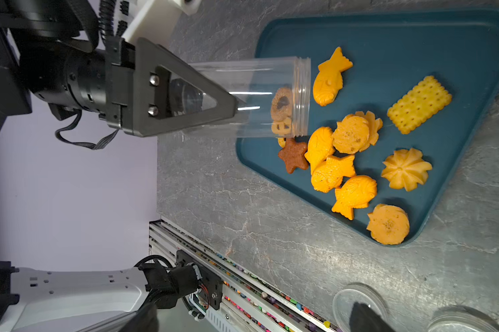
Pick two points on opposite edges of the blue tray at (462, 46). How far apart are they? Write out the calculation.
True size ~ 31.6 cm
Edges: (263, 31), (469, 142)
Size in the image = sqrt((469 - 263)**2 + (142 - 31)**2) = 234 px
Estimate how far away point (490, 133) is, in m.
0.20
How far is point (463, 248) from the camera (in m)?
0.22
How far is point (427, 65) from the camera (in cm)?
22.8
